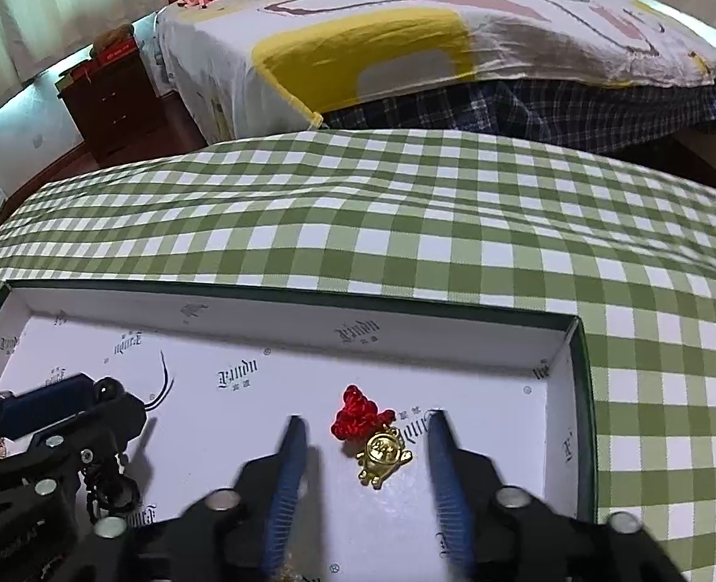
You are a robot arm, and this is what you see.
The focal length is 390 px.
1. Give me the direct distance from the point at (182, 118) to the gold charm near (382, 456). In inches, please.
82.1 inches
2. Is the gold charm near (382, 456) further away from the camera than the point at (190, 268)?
no
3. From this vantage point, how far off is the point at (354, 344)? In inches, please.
5.8 inches
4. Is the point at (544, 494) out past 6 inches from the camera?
no
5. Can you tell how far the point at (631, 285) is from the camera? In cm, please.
14.9 centimetres
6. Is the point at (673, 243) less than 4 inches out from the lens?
no
